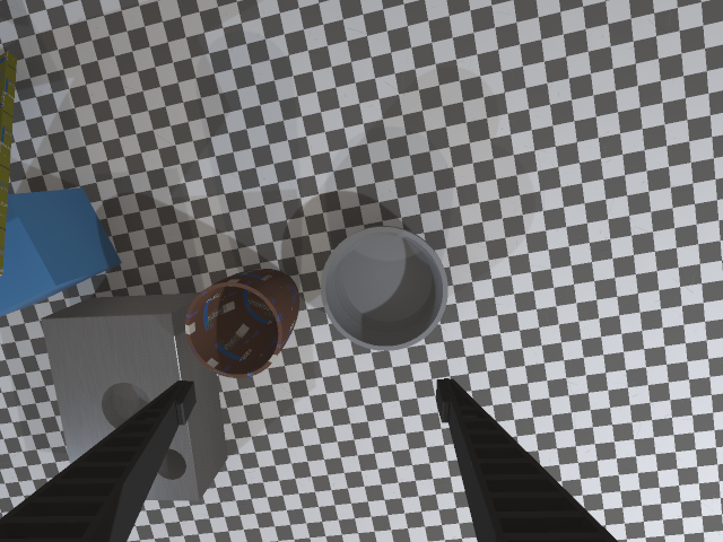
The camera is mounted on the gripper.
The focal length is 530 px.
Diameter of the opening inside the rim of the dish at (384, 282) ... 8.4 cm
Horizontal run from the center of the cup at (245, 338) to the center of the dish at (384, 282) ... 9.4 cm
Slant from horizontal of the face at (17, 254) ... 0°
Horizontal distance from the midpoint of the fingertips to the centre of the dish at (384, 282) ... 1.4 cm
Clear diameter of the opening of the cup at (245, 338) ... 5.9 cm
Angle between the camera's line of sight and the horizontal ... 76°
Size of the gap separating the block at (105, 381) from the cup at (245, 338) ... 2.6 cm
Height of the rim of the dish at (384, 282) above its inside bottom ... 3.6 cm
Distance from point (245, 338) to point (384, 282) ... 11.4 cm
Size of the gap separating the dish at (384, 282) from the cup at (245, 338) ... 1.9 cm
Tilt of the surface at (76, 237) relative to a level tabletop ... 90°
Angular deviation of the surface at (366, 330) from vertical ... 12°
